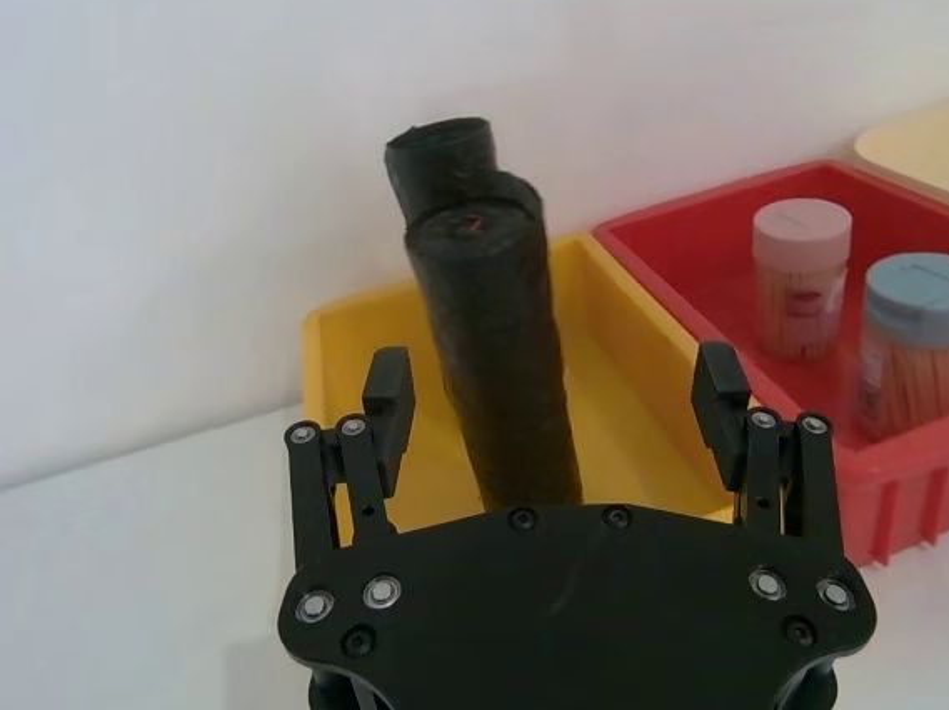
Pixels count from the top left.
Input: Report the longest visible dimension of the pink-lidded jar near (803, 235).
Output: 3.7 inches.
Input: How much jaw opening does the pink-lidded jar near (803, 235) require?
Output: 1.8 inches.
